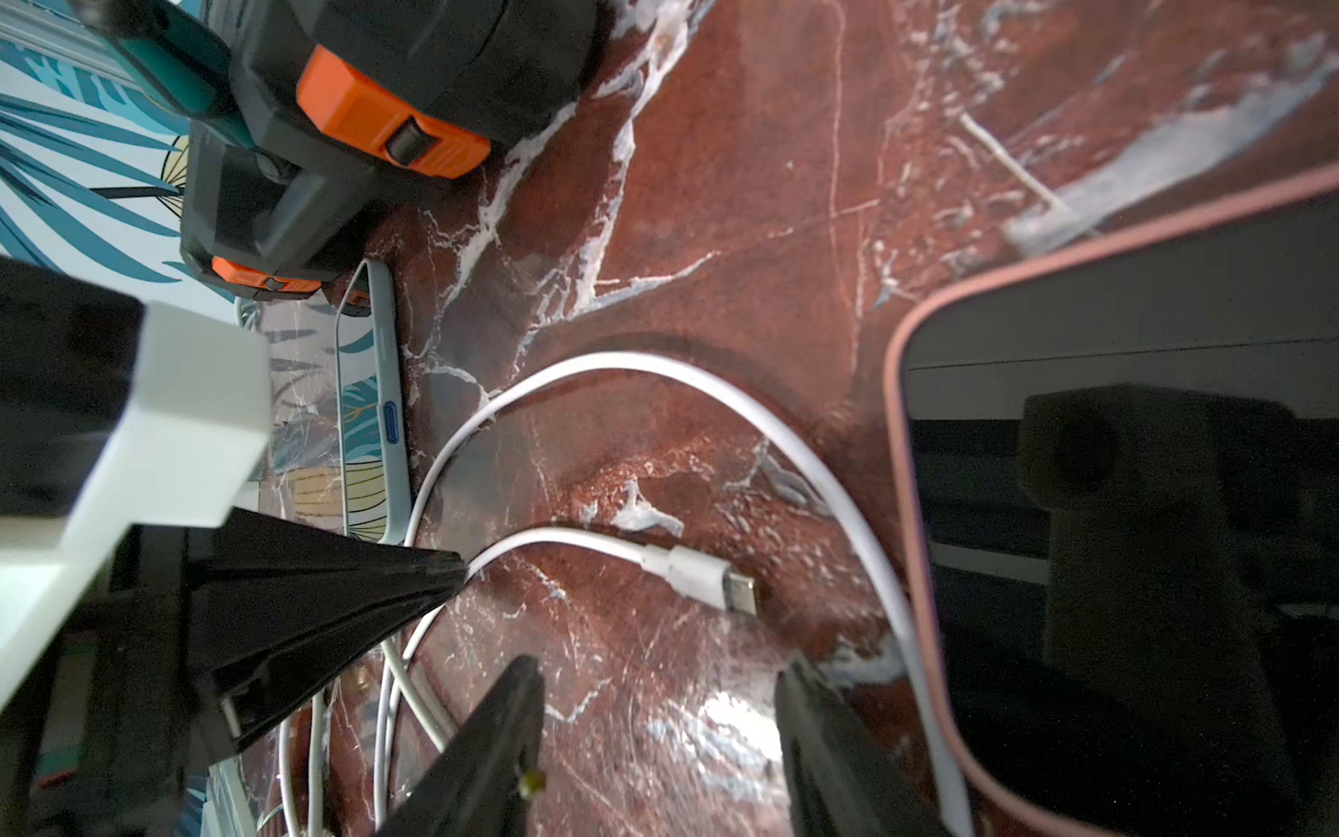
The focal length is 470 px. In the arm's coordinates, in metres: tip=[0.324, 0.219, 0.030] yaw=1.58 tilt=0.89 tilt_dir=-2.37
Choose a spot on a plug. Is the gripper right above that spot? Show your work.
Plug: pixel (715, 575)
Going straight down, the gripper lands at: (719, 652)
Gap right in the picture ~ 0.002 m
Gap up in the picture ~ 0.017 m
Picture right, in the arm's axes = (cos(yaw), sin(yaw)) = (cos(1.58), sin(1.58)) = (-0.009, 1.000)
Picture up, in the arm's axes = (-sin(yaw), cos(yaw)) = (-1.000, -0.009)
Move = gap right * picture right + gap up * picture up = 0.002 * (-0.009, 1.000) + 0.017 * (-1.000, -0.009) = (-0.017, 0.002) m
New position = tip + move = (0.324, 0.219) + (-0.017, 0.002) = (0.307, 0.221) m
Length of the move = sqrt((-0.017)**2 + 0.002**2) = 0.017 m
Lined up (within 0.02 m)? 0.017 < 0.02, so yes
